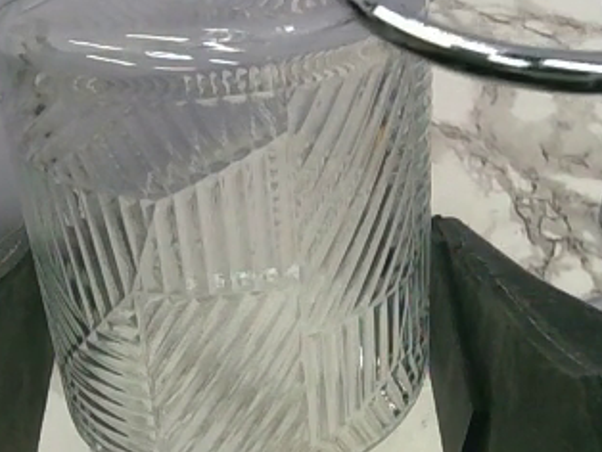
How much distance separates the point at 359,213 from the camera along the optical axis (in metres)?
0.10

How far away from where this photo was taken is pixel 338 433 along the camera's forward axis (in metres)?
0.12

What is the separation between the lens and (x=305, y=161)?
95mm

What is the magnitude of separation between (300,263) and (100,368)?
0.112ft

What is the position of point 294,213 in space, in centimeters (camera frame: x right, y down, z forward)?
(-0.1, -0.2, 9.8)

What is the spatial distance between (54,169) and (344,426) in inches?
2.24

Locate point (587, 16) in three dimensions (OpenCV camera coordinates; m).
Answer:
(0.225, -0.165, 0.579)

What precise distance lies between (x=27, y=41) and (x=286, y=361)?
0.182 feet

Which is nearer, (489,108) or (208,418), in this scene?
(208,418)

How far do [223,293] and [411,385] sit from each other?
0.04 metres

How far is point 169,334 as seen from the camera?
104mm

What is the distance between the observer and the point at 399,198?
0.360ft

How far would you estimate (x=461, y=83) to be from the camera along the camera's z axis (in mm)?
572

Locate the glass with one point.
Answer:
(221, 249)

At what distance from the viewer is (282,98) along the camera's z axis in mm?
90

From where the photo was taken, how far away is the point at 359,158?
0.10 m

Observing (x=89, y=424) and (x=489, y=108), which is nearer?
(x=89, y=424)

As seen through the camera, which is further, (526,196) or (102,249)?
(526,196)
